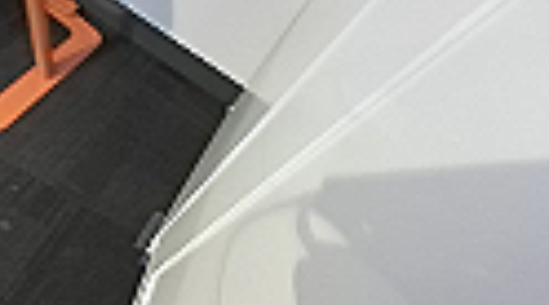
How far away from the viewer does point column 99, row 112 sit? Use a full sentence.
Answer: The camera is separated from point column 99, row 112 by 1011mm.
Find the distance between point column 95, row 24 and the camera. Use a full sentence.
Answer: The depth at point column 95, row 24 is 1113mm.
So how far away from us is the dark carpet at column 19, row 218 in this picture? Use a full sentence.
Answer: From the lens, the dark carpet at column 19, row 218 is about 825mm away.
